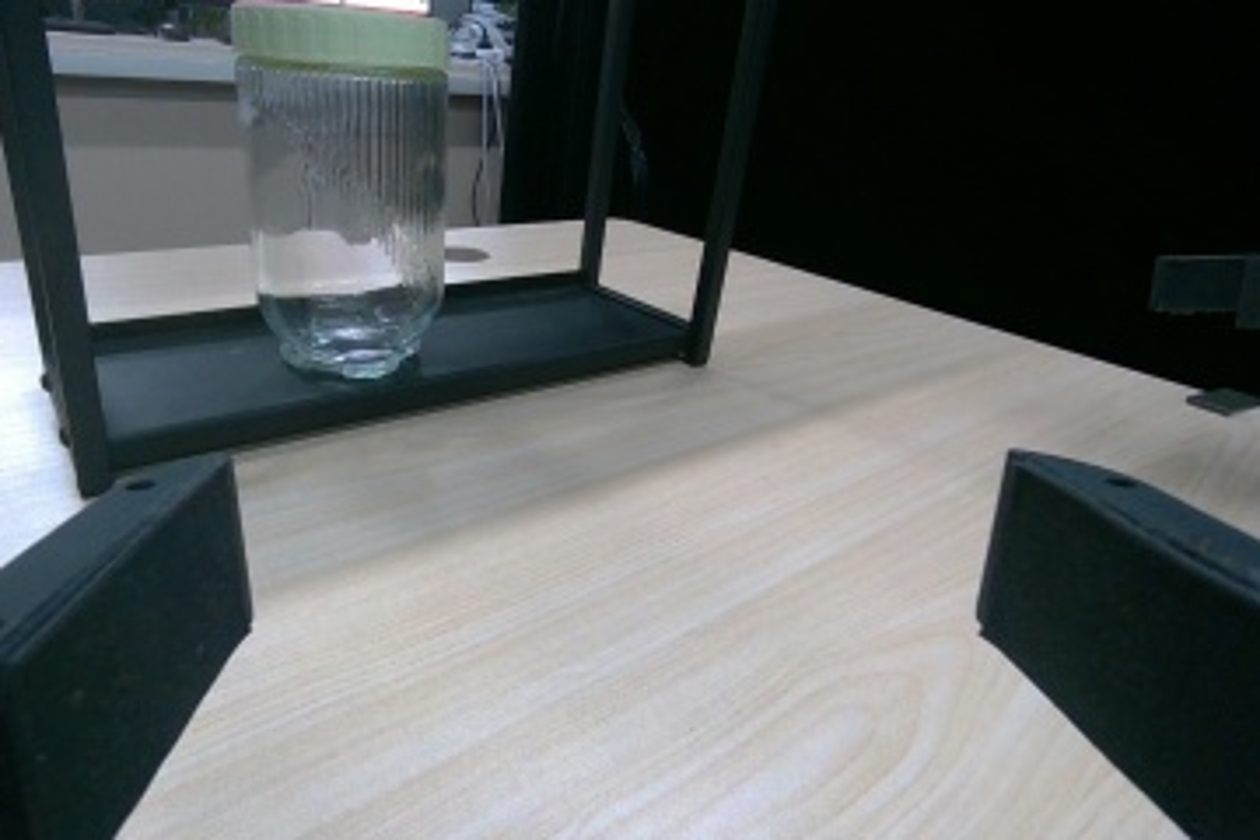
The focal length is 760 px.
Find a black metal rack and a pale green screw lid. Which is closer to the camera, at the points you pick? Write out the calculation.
Black metal rack: at (176, 386), depth ~ 30.5 cm
Pale green screw lid: at (334, 47), depth ~ 25.4 cm
Compare the depths: 25.4 < 30.5
Answer: pale green screw lid
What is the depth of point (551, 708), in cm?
18.8
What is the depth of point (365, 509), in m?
0.261
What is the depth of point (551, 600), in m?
0.226
